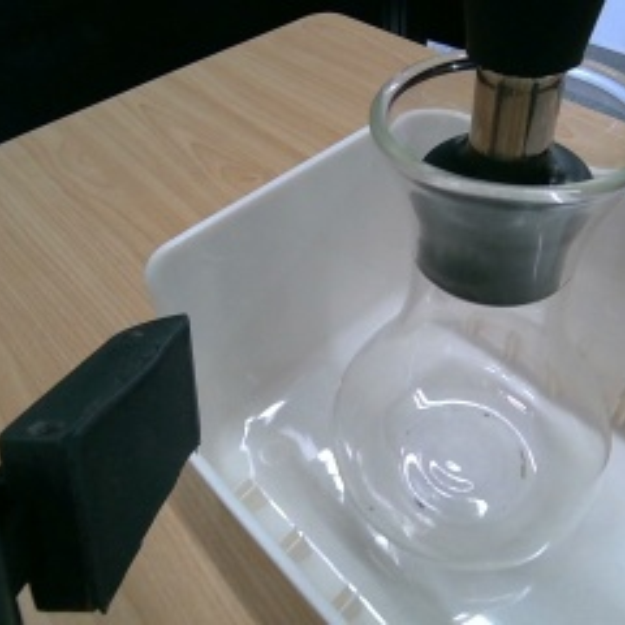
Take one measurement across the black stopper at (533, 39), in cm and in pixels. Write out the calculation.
Physical size ≈ 1.9 cm
Endpoints: (467, 39), (589, 39)
Size in the image = 589 − 467 = 122 px
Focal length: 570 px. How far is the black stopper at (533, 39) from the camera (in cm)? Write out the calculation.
Distance from the camera = focal length × physical size ÷ size in the image = 570 × 1.9 ÷ 122 = 8.9 cm
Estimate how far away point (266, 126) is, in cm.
38.5
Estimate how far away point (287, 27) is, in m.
0.49
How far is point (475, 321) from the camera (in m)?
0.13
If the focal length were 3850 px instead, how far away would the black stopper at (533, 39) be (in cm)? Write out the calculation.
Distance from the camera = focal length × physical size ÷ size in the image = 3850 × 1.9 ÷ 122 = 60.0 cm
